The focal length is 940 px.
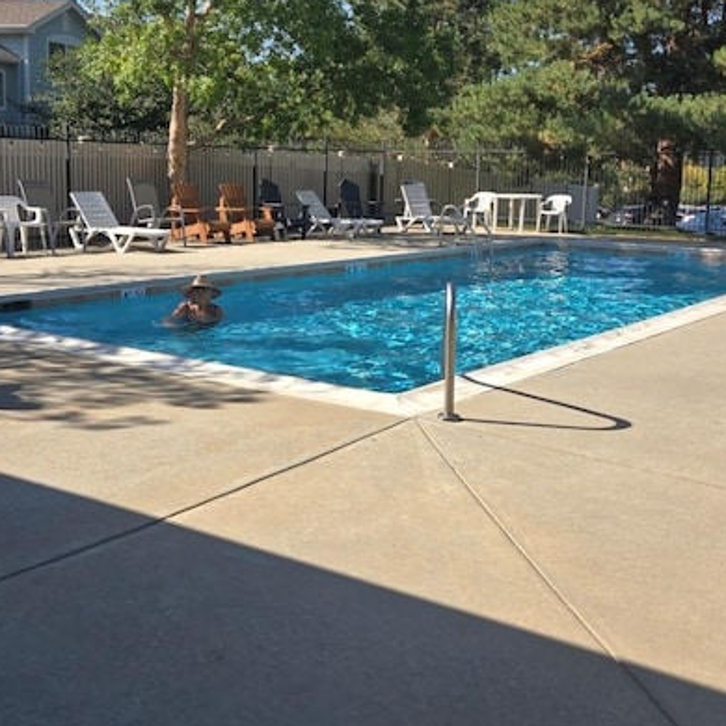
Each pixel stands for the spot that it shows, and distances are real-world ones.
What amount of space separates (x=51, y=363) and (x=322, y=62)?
11.3m

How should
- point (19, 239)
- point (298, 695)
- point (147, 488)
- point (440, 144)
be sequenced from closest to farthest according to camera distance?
point (298, 695), point (147, 488), point (19, 239), point (440, 144)

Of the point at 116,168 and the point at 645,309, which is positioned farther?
the point at 116,168

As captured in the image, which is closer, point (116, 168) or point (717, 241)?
point (116, 168)

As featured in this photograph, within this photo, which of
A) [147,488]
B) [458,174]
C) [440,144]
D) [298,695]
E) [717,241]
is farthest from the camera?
[440,144]

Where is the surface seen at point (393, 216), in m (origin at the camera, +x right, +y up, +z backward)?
(0.81, 3.87, -24.53)

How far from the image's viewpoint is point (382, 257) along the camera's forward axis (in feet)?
48.2

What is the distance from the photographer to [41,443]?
4.44m

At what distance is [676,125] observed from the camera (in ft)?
67.6

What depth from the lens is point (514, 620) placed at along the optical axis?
286 cm

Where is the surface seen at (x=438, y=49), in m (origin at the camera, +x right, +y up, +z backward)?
(1.48, 6.15, -18.02)

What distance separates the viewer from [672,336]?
8131 millimetres

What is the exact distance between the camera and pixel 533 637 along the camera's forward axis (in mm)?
2764

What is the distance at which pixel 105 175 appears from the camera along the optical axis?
16.8 metres

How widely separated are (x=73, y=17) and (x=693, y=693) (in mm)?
31114

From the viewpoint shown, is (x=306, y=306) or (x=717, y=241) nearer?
(x=306, y=306)

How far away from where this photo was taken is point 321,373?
325 inches

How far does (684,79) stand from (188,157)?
41.0 ft

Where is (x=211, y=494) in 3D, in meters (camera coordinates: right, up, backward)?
(-0.62, -0.53, -3.83)

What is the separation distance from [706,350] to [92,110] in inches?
801

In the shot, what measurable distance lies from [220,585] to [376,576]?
0.51m

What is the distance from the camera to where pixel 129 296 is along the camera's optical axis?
10239mm

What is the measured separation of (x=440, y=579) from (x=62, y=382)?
11.2 ft
